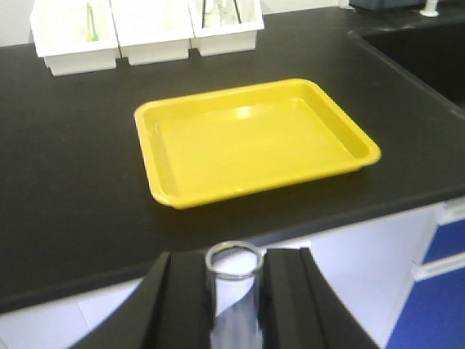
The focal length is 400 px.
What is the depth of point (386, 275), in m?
0.737
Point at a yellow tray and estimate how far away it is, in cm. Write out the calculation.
Location: (219, 145)
Edges: (144, 160), (347, 115)
Span in the image = √((347 - 144)² + (160 - 115)²) = 208 px
True span ≈ 33.2 cm
Depth = focal length · true span / span in the image = 400 · 33.2 / 208 = 63.8 cm
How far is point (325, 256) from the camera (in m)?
0.618
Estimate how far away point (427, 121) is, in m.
0.703
